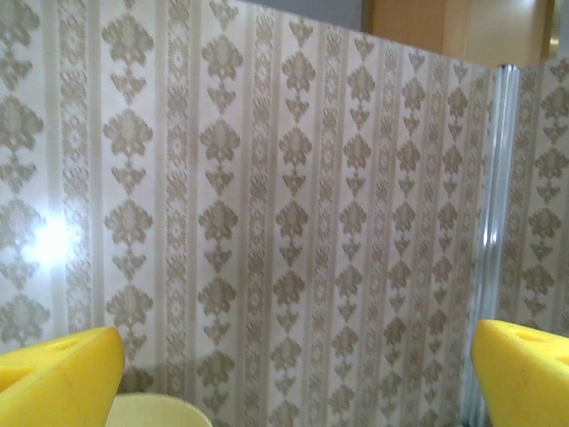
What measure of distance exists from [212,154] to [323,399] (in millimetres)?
562

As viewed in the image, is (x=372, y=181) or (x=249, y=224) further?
(x=372, y=181)

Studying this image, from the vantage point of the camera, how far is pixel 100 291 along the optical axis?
527 mm

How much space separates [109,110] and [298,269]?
42.0 centimetres

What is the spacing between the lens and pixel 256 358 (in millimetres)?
658

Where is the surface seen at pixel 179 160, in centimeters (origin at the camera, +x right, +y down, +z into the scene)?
(-17.4, -8.6, 55.5)

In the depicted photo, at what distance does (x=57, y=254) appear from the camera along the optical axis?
1.628 ft

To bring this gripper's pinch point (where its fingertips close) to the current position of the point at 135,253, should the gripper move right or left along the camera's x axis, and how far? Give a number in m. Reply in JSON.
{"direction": "left", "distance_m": 0.241}

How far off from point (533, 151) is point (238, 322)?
772 millimetres

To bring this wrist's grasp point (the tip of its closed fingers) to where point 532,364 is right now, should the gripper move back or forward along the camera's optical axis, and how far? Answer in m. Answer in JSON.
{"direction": "back", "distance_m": 0.024}

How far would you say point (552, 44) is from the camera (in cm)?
203.7

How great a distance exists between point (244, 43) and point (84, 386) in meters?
0.595

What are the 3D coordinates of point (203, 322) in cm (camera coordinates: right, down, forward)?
(-14.8, 18.9, 60.4)

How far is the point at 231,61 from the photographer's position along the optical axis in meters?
0.571

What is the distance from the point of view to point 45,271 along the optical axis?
493mm

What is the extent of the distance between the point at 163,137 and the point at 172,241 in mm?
167

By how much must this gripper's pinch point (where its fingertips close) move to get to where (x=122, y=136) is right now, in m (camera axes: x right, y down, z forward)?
(-0.249, -0.150, 0.421)

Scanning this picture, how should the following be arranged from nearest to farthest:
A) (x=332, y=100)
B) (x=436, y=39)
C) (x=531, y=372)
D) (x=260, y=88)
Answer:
(x=531, y=372) → (x=260, y=88) → (x=332, y=100) → (x=436, y=39)

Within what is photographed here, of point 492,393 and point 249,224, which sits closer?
point 492,393

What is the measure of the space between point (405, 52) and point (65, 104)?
0.641 m

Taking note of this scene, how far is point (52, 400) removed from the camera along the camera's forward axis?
69mm

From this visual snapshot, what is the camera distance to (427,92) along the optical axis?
76.6cm

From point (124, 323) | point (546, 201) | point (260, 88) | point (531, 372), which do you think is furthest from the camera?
point (546, 201)

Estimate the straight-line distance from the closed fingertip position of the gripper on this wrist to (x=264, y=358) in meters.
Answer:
0.624

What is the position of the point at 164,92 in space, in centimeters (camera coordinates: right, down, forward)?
(-19.1, -18.8, 53.2)

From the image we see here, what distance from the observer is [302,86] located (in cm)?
63.3

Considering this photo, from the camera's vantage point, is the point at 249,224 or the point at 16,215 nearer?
the point at 16,215
